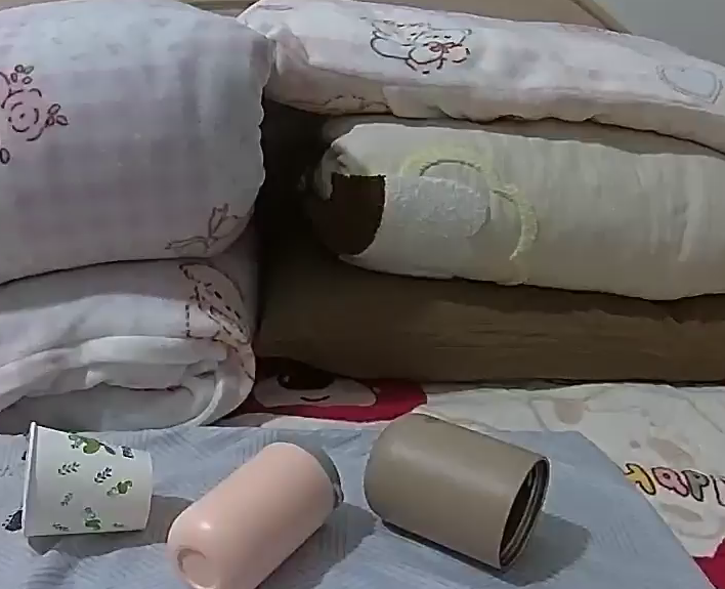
Operator: the camera and the spot at (116, 131) less than 100cm apart?
[A] Yes
[B] No
Robot: [A]
Operator: how much further back is the spot at (654, 195) compared to the spot at (453, 445)
[A] 54cm
[B] 25cm
[C] 37cm
[D] 79cm
Robot: [B]
Operator: Checking: how far is the spot at (183, 396) from my camera right now?
[A] 60cm
[B] 30cm
[C] 247cm
[D] 122cm
Robot: [A]
Operator: Give me the depth of the spot at (354, 413).
[A] 69cm
[B] 145cm
[C] 33cm
[D] 16cm
Robot: [A]
Operator: Of the two, the spot at (593, 350) and the spot at (367, 535), which one is farther back?
[A] the spot at (593, 350)
[B] the spot at (367, 535)
Robot: [A]
Operator: How far is the spot at (116, 131) from the spot at (453, 445)?
[A] 16cm
[B] 8cm
[C] 33cm
[D] 67cm
Robot: [C]
Operator: How far do you reckon the spot at (354, 413) is from the spot at (183, 396)?
[A] 17cm
[B] 8cm
[C] 4cm
[D] 2cm
Robot: [A]
